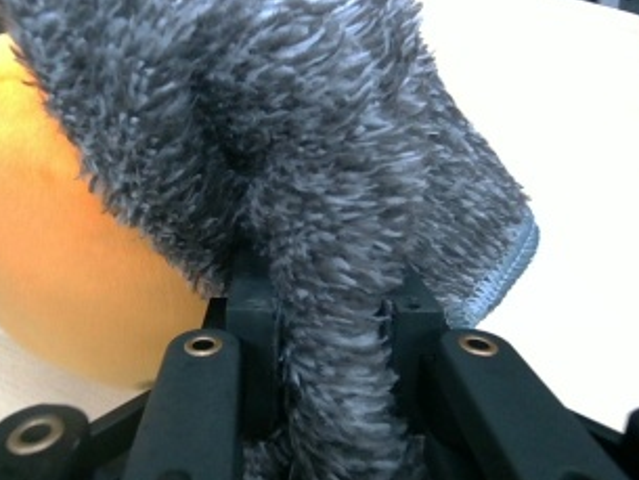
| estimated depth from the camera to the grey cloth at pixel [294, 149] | 0.076 metres. |
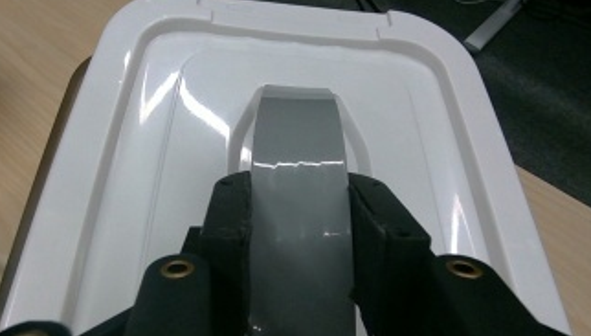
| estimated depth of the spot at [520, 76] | 1.593 metres. |
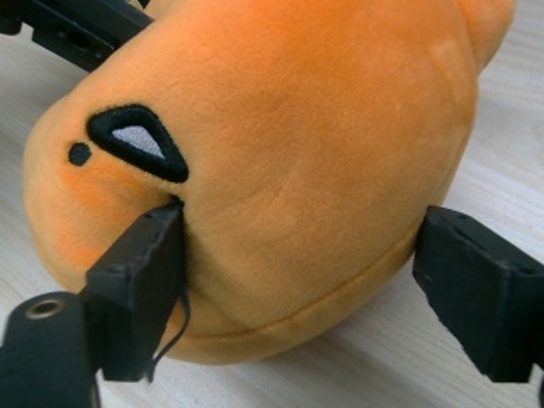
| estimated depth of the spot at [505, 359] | 0.068 metres. |
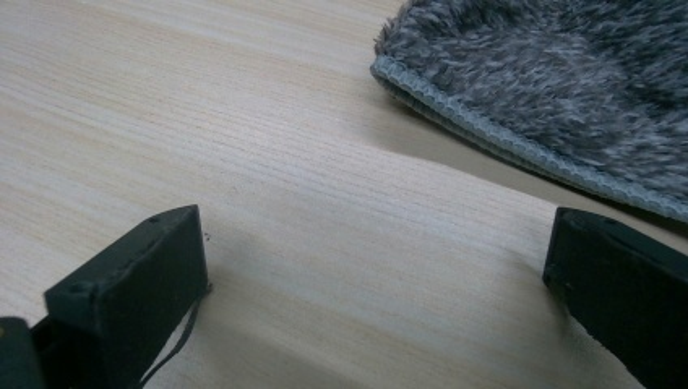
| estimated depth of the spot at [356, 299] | 0.094 metres. |
